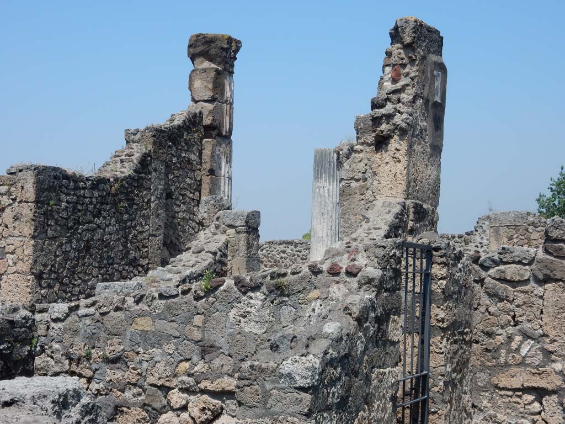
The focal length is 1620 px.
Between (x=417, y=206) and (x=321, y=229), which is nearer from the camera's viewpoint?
(x=417, y=206)

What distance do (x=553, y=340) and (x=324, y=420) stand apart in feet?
13.5

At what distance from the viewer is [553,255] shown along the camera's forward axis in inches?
566

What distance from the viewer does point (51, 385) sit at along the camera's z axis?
25.4 ft

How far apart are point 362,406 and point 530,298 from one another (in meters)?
3.08

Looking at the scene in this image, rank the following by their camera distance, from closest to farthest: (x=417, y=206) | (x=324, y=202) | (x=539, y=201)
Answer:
(x=417, y=206), (x=324, y=202), (x=539, y=201)

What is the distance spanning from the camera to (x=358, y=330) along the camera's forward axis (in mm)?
11805

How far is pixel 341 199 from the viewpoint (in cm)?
2045

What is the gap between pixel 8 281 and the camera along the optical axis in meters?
19.6

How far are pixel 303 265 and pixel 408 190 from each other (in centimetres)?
671

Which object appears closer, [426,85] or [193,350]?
[193,350]

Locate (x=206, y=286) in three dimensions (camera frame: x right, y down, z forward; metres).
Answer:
(-0.62, 0.60, 13.07)

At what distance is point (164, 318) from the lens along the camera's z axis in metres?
13.3

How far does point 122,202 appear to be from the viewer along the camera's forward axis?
74.8 ft

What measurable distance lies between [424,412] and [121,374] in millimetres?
2660

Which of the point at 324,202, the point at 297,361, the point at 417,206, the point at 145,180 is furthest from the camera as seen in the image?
the point at 324,202

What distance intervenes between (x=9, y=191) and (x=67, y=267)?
1451 millimetres

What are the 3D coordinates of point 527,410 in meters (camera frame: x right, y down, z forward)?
(2.21, 1.79, 14.62)

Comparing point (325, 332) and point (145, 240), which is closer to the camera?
point (325, 332)

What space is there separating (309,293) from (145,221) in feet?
38.7

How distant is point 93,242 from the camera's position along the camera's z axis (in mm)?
21672

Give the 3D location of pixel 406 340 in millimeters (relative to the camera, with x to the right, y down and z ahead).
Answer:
(1100, 1134, 14328)

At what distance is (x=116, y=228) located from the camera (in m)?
22.7
